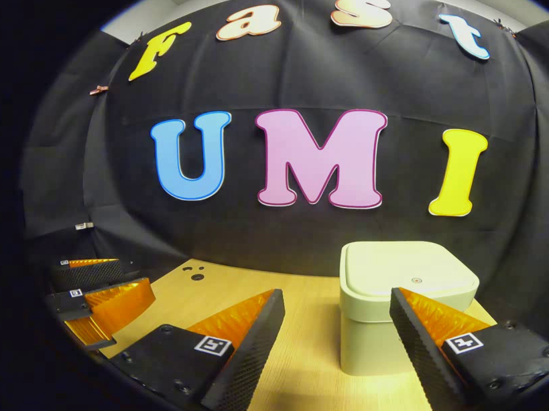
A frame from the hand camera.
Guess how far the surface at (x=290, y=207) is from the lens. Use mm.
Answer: About 632 millimetres from the camera.
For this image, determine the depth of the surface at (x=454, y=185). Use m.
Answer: About 0.449 metres from the camera.
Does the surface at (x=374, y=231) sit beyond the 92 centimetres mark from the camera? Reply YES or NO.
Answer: NO
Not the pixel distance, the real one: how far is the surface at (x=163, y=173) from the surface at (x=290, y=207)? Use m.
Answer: I get 0.465 metres.
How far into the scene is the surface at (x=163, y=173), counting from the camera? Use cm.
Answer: The camera is 67.4 centimetres from the surface at (x=163, y=173).
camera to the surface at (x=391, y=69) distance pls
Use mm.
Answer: I'd estimate 406 millimetres.
